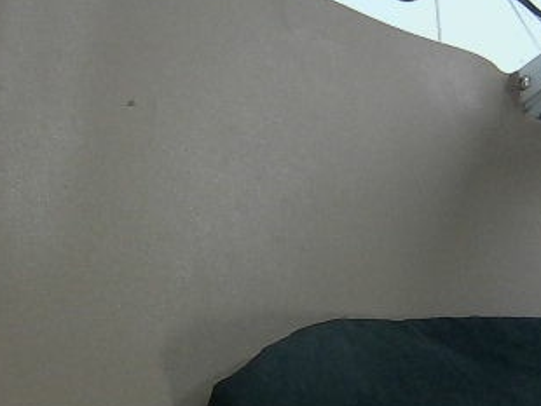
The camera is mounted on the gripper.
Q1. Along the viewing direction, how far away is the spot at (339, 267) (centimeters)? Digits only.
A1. 39.8

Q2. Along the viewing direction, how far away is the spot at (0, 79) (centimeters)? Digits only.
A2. 34.6

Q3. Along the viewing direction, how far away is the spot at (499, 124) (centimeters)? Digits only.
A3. 50.4

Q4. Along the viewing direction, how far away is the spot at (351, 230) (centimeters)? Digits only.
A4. 41.1

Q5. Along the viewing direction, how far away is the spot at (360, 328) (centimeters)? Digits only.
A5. 37.7

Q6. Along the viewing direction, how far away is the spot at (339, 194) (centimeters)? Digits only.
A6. 41.7

